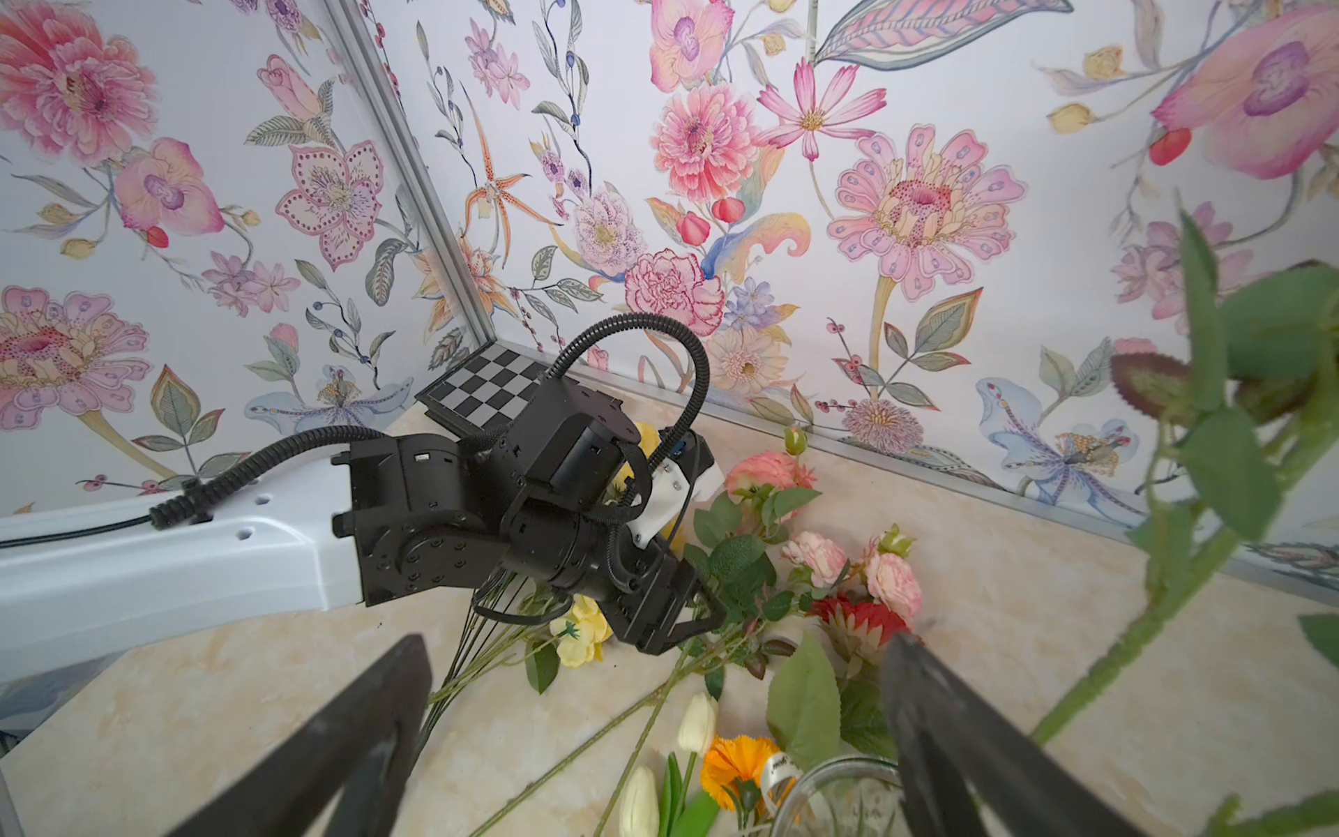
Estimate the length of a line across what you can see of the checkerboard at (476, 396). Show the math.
Physical span ≈ 17.2 cm
Edge pixels: (440, 423), (531, 358)
Span in the image = sqrt((531 - 440)^2 + (423 - 358)^2) = 112 px
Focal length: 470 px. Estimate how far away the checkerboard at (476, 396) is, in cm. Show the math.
Depth = focal length * physical span / span in the image = 470 * 17.2 / 112 = 72.2 cm
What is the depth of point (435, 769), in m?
0.423
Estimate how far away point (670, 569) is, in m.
0.318
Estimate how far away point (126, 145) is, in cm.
50.3
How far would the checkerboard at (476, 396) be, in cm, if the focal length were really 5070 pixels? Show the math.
Depth = focal length * physical span / span in the image = 5070 * 17.2 / 112 = 778.6 cm
